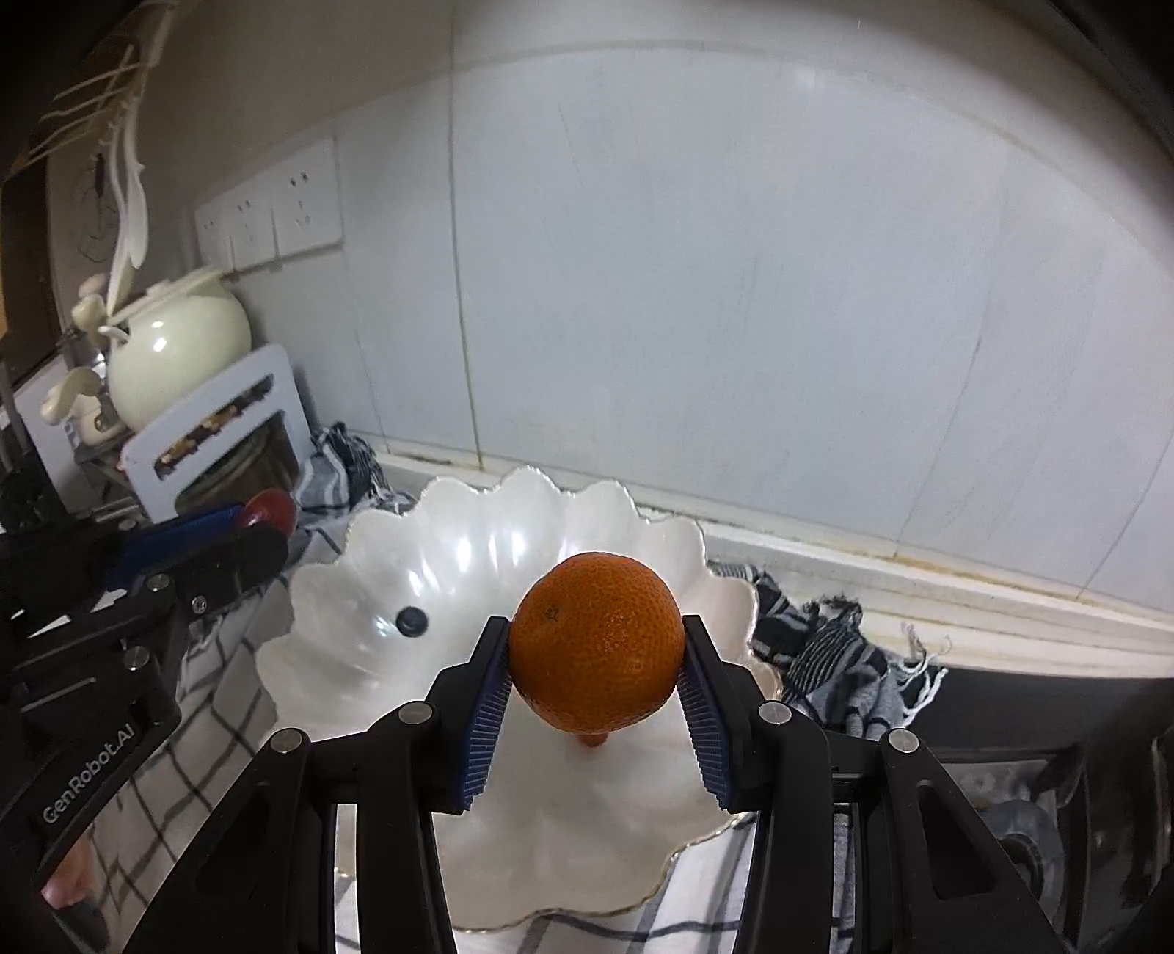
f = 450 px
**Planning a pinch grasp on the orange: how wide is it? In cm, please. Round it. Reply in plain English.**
I'd say 4cm.

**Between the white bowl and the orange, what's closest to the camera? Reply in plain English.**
The orange is nearer.

